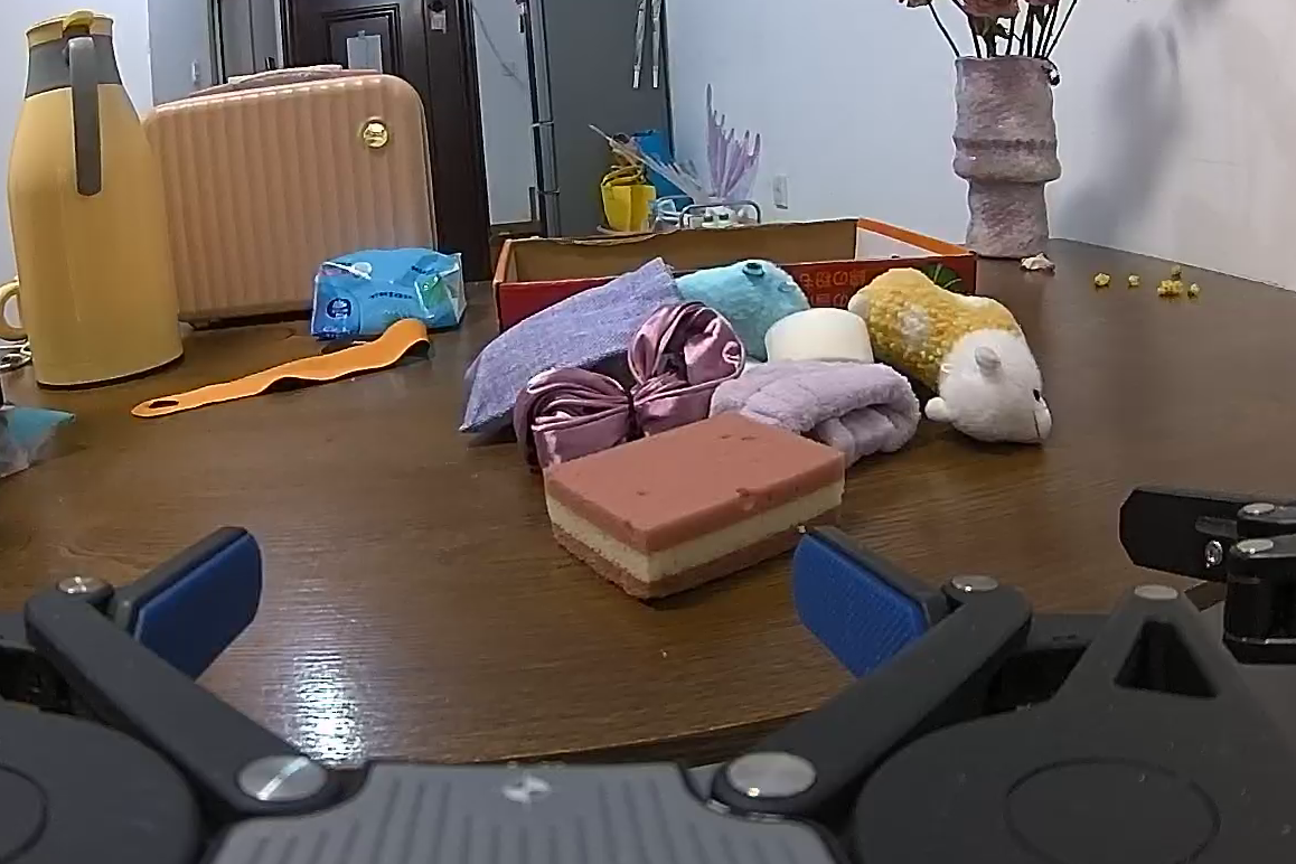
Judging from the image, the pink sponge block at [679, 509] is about 4.5 inches long.
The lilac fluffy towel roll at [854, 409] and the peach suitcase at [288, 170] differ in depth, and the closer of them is the lilac fluffy towel roll.
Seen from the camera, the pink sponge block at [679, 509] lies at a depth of 11.0 inches.
